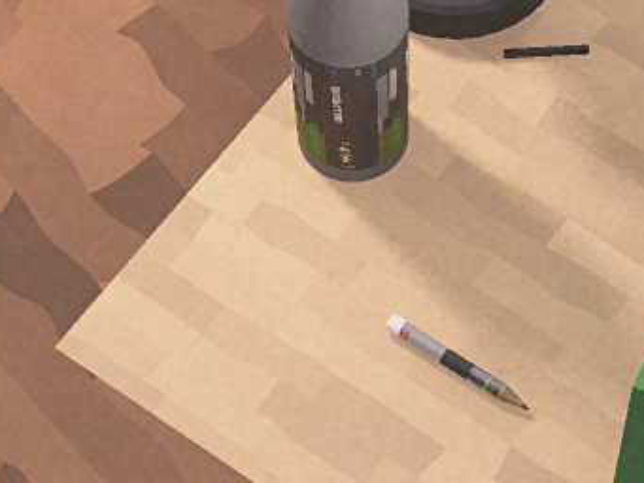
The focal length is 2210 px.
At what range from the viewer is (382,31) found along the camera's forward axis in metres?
1.21

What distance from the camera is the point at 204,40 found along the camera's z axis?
1.39m

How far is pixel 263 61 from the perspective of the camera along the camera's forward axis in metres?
1.39

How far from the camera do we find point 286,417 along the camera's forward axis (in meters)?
1.27
